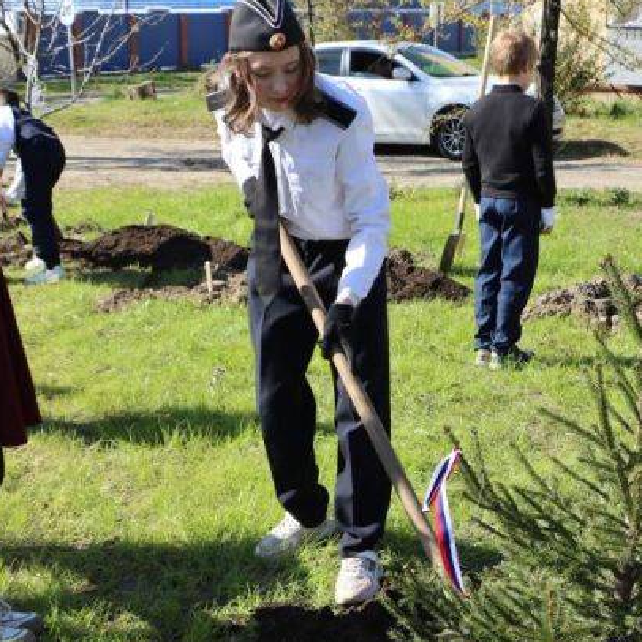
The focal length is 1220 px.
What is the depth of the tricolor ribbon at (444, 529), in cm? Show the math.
Edges: (455, 447), (459, 593)
True size ≈ 36.3 cm
Apparent size = √((459 − 455)² + (593 − 447)²) = 146 px
Depth = focal length × true size ÷ apparent size = 1220 × 36.3 ÷ 146 = 303.3 cm
